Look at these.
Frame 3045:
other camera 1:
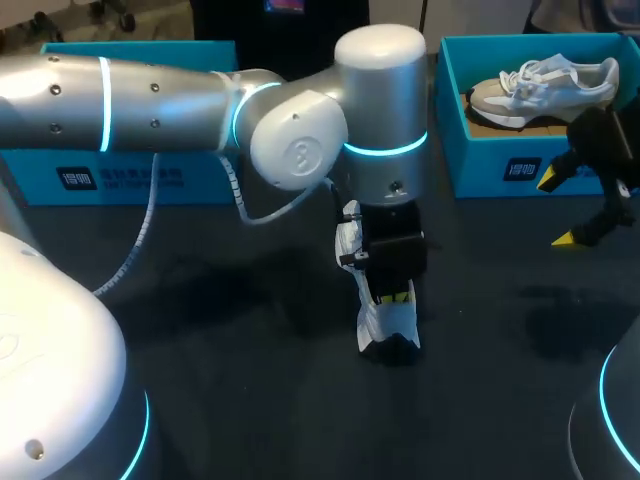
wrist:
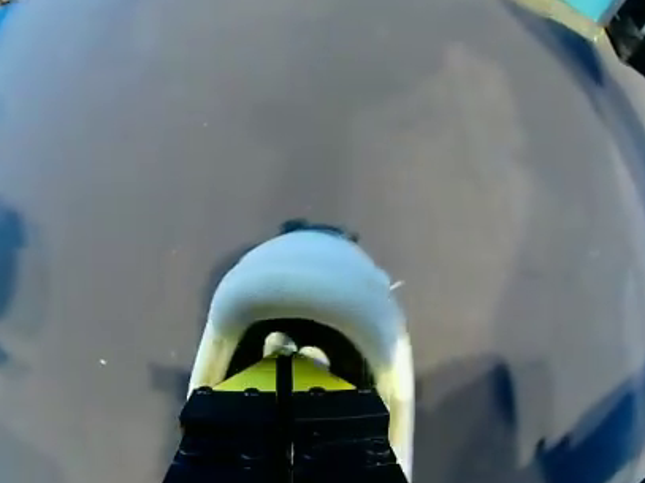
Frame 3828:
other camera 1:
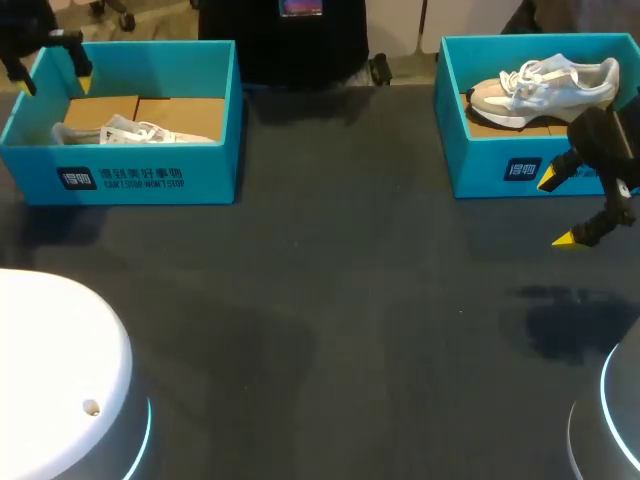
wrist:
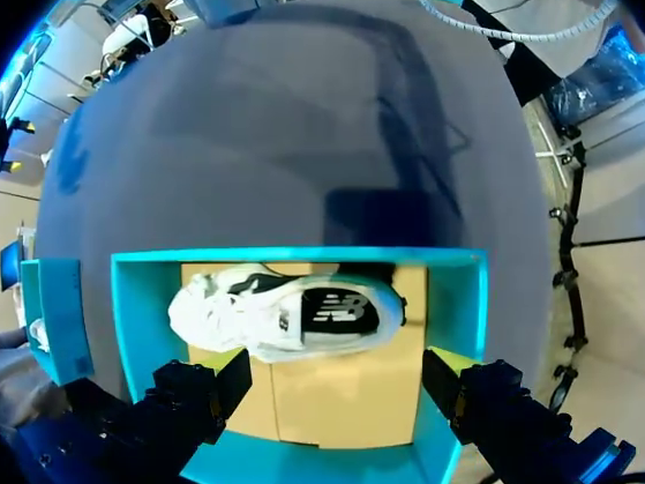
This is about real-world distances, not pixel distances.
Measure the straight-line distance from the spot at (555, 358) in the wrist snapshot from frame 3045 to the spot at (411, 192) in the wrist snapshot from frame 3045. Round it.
Roughly 16 centimeters.
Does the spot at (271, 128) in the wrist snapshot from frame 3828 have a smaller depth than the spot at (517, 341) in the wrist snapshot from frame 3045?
No.
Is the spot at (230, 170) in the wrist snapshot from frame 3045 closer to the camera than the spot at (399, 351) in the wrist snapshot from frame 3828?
Yes.
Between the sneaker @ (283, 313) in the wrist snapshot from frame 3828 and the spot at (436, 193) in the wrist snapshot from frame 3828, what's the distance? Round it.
Roughly 25 centimeters.
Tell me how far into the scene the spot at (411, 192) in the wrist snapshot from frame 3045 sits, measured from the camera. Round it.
Roughly 20 centimeters.
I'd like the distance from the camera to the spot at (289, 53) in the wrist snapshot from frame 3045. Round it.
Roughly 22 centimeters.
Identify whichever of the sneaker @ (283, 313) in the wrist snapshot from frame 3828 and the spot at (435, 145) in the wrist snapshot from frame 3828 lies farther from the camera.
The spot at (435, 145) in the wrist snapshot from frame 3828.
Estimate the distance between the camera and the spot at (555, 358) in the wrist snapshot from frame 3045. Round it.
Roughly 18 centimeters.
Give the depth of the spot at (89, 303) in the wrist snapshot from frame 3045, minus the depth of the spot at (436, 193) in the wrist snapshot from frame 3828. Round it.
-13 centimeters.
